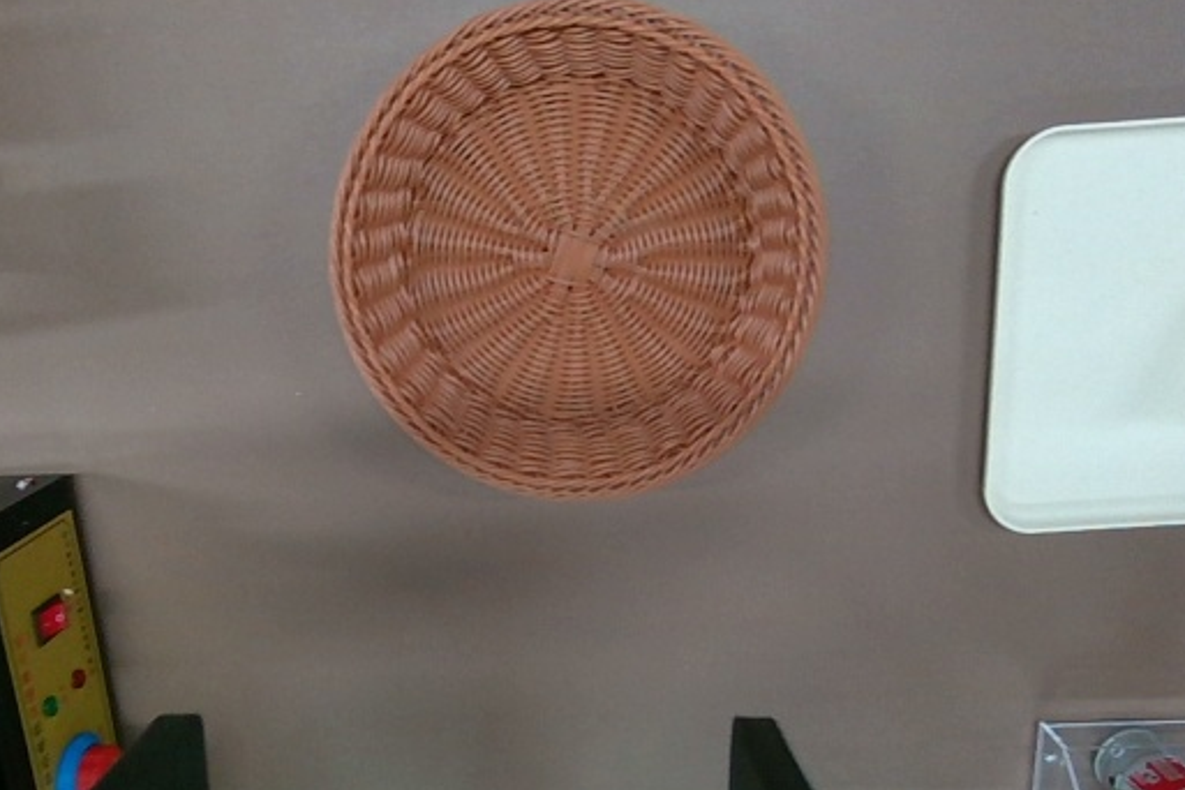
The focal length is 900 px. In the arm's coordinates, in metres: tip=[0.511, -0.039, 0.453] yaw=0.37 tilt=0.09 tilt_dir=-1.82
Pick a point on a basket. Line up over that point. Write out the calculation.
Basket: at (578, 241)
Where the gripper would land: (553, 365)
Error right in the picture ≈ 0.016 m
Error up in the picture ≈ 0.080 m
Picture right, in the arm's axes = (cos(yaw), sin(yaw)) = (cos(0.37), sin(0.37)) = (0.932, 0.362)
Picture up, in the arm's axes = (-sin(yaw), cos(yaw)) = (-0.362, 0.932)
Move = error right * picture right + error up * picture up = 0.016 * (0.932, 0.362) + 0.080 * (-0.362, 0.932) = (-0.014, 0.080) m
Target = tip + move = (0.511, -0.039) + (-0.014, 0.080) = (0.497, 0.041) m
Distance to move = sqrt((-0.014)^2 + 0.080^2) = 0.081 m
Already lined up (within 0.02 m)? 0.081 >= 0.02, so no
